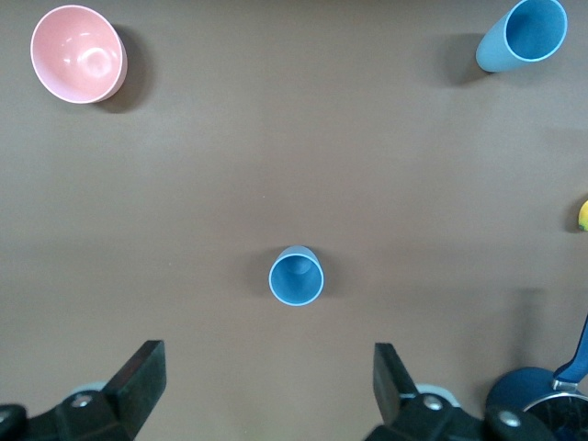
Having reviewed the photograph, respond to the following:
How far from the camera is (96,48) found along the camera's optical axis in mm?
548

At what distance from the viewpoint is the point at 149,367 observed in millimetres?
134

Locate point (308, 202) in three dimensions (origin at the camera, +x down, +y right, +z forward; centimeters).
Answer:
(-3.2, 2.0, 59.4)

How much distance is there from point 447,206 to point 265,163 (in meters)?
0.309

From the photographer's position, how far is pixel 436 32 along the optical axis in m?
0.543

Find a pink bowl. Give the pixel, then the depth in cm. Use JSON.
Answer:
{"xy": [78, 54], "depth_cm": 54.7}

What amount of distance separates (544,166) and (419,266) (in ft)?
0.843

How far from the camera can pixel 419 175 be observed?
58.0 centimetres

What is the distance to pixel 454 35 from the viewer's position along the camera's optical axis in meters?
0.543

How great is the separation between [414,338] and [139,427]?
0.585 metres

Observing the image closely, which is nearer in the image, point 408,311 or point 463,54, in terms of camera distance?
point 463,54

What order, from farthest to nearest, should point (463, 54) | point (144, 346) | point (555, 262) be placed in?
point (555, 262)
point (463, 54)
point (144, 346)

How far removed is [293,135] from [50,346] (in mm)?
591

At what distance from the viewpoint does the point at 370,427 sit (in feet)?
2.174

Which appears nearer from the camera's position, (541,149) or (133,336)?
(541,149)

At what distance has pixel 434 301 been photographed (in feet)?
2.023

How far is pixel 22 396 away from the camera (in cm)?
67.2

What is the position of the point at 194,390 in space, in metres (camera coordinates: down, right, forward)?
(0.316, -0.191, 0.660)
